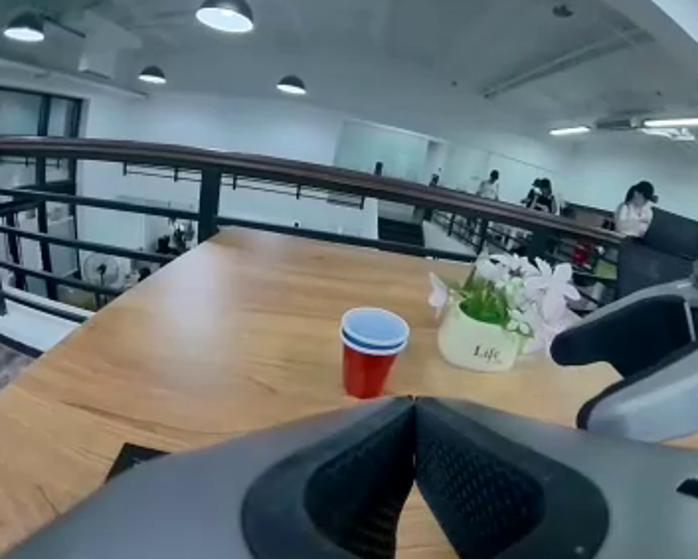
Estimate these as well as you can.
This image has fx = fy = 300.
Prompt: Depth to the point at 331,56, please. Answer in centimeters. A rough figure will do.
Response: It's 450 centimeters away.

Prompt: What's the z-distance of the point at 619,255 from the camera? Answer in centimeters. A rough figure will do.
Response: Close to 84 centimeters.

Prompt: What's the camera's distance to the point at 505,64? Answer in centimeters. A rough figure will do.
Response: Its depth is about 369 centimeters.

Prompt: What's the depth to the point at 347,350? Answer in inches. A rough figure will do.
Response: The depth is 13 inches.

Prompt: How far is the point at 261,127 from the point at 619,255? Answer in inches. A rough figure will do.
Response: approx 239 inches

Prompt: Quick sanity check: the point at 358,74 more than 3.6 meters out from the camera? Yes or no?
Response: Yes.

